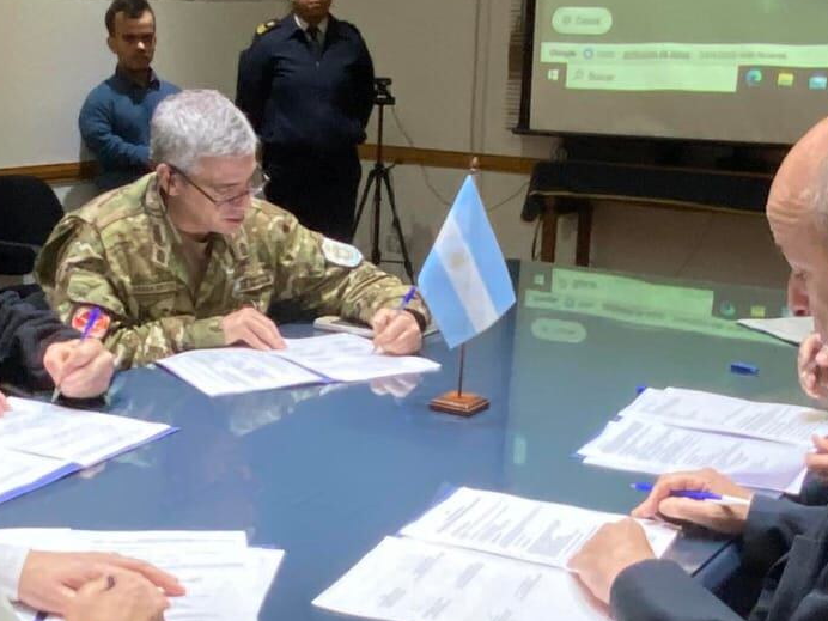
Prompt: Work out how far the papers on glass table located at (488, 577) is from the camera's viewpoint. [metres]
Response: 1.55 metres

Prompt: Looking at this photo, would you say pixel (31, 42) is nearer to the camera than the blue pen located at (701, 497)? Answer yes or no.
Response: no

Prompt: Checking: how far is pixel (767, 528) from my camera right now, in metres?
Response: 1.66 metres

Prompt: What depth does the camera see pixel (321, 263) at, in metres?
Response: 2.72 metres

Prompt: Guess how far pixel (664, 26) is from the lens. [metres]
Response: 4.46 metres

